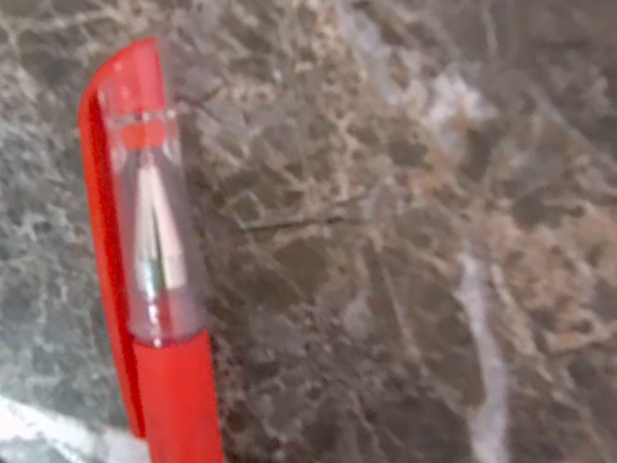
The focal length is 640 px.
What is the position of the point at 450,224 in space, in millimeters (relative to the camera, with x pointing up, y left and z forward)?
(1, -19, 94)

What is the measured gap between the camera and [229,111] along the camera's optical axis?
8.8cm

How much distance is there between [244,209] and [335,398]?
3.0cm

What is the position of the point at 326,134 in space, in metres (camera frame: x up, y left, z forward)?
(0.013, -0.002, 0.090)

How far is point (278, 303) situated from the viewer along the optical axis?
9.3 cm

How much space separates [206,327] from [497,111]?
4.8 cm

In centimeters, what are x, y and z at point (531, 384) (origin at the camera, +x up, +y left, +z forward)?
(-2.0, -3.1, 9.9)

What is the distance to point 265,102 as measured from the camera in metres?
0.088

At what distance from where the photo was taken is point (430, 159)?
9.2cm

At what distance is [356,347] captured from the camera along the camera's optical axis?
0.312 feet

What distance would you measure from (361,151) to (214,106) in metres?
0.021

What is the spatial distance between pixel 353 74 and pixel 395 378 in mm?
41

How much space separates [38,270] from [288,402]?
0.041 metres

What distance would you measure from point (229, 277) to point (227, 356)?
0.011 meters

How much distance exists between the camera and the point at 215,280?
92 mm

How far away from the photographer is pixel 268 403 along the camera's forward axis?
95 millimetres

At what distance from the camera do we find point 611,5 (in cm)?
9.1

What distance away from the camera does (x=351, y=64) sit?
8.9 centimetres
